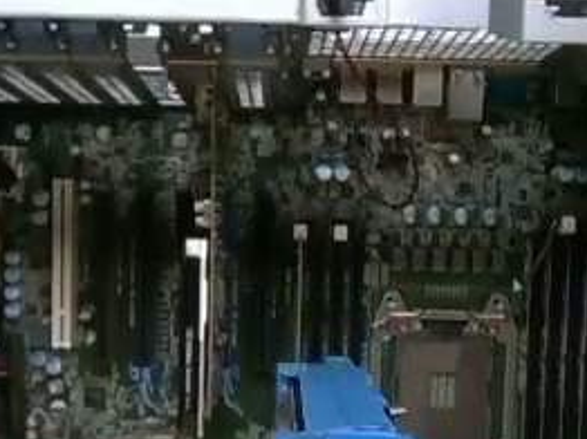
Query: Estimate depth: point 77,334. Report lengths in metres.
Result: ~0.450 metres
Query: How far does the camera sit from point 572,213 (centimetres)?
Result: ~46.1 centimetres
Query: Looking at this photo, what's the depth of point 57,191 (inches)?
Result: ~17.6 inches
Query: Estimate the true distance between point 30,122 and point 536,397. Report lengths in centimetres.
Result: ~29.9 centimetres
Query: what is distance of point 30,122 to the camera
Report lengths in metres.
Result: ~0.460 metres
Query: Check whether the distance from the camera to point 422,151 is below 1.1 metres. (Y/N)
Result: Y
